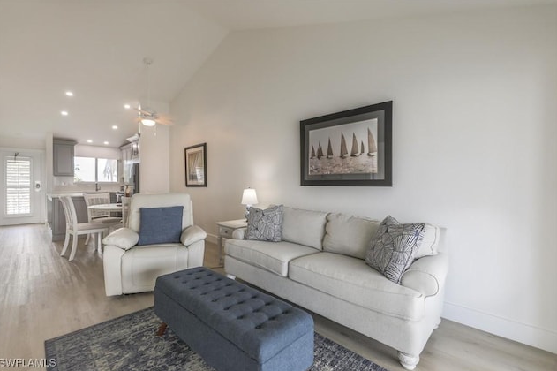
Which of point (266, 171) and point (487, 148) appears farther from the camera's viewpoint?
point (266, 171)

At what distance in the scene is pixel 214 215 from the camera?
4951mm

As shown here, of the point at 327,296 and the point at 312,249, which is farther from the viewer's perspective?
the point at 312,249

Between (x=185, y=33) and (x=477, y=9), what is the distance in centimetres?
404

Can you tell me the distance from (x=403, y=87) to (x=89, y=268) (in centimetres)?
448

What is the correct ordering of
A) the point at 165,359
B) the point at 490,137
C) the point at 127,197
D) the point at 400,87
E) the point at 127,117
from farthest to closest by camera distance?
the point at 127,117
the point at 127,197
the point at 400,87
the point at 490,137
the point at 165,359

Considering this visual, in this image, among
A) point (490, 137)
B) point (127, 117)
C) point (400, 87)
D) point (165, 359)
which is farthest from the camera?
point (127, 117)

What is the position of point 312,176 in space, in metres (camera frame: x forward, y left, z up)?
(3.30, -0.43, 0.12)

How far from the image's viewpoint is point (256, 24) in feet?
12.5

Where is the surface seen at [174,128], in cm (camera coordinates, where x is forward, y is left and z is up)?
(613, 248, 135)

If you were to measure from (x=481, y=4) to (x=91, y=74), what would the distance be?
18.9 feet

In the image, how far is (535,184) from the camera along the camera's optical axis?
6.28 feet

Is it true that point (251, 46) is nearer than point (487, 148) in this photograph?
No

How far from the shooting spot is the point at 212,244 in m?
4.89

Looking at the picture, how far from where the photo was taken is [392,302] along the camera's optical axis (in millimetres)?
1705

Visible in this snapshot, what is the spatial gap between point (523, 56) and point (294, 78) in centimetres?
232

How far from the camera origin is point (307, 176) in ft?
11.0

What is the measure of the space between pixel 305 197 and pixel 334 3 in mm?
2197

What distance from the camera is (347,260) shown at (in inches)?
90.2

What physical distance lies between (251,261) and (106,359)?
1.35 meters

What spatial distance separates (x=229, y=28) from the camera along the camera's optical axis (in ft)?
14.2

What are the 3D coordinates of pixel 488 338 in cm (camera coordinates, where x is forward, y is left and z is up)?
(202, -164, -120)

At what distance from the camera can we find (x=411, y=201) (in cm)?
251
